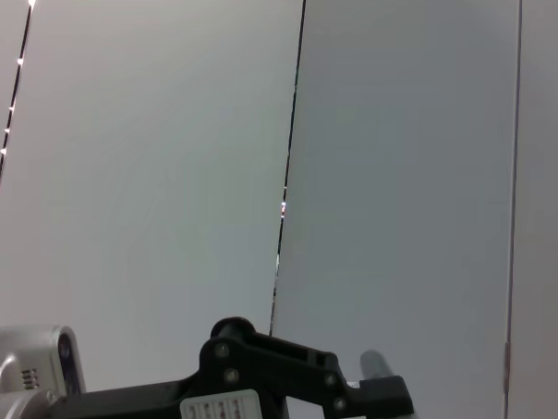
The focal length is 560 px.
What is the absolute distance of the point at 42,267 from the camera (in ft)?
2.31

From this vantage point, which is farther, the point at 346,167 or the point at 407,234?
the point at 346,167

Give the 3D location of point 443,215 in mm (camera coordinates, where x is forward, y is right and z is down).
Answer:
(635, 187, 6)

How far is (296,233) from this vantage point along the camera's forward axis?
86.3 cm

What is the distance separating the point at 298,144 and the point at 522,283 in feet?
1.47

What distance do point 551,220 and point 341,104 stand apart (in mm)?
379

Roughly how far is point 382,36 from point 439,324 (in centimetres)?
40.5

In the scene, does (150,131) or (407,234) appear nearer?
(407,234)

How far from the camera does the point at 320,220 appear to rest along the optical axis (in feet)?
2.69

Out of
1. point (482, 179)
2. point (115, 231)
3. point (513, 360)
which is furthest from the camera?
point (115, 231)

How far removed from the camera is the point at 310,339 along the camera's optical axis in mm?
785

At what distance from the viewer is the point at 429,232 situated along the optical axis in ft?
2.12

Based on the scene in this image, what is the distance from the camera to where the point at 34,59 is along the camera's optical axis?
0.72m

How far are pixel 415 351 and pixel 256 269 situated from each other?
30.2 centimetres

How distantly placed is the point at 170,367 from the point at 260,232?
237mm

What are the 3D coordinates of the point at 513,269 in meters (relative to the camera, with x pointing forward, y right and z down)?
(0.555, 0.231, 0.059)

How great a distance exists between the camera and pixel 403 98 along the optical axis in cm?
72.5

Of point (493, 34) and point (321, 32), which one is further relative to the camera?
point (321, 32)

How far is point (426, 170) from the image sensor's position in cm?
66.9

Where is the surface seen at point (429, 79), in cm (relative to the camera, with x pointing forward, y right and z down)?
(69.4, 18.6, -16.1)

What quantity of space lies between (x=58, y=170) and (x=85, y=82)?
0.410 ft

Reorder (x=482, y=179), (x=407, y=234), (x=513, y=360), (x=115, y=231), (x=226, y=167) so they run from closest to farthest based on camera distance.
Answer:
(x=513, y=360) < (x=482, y=179) < (x=407, y=234) < (x=115, y=231) < (x=226, y=167)

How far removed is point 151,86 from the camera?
0.80 meters
